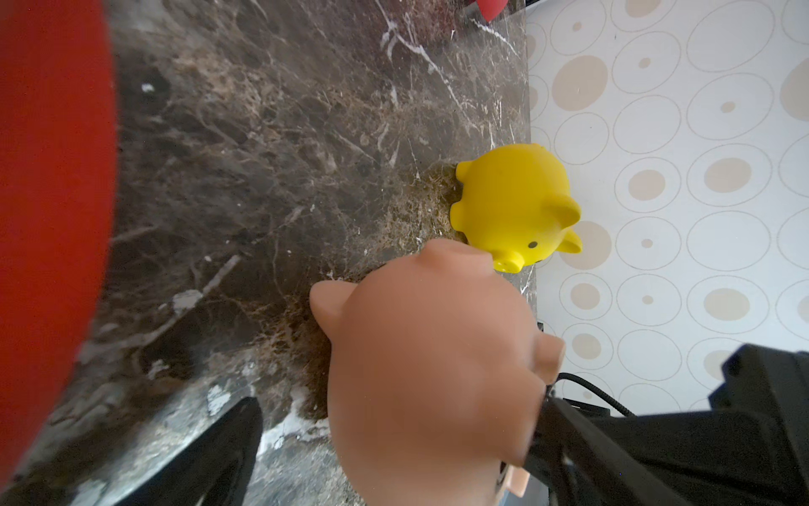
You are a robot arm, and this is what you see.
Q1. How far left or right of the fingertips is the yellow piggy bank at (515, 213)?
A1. Estimate: 9.9 cm right.

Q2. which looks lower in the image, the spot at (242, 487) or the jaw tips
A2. The spot at (242, 487) is lower in the image.

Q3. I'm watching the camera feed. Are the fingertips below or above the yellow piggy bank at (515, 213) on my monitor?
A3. In the photo, the fingertips are below the yellow piggy bank at (515, 213).

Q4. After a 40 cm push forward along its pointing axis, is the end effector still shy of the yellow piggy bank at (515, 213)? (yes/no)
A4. No.

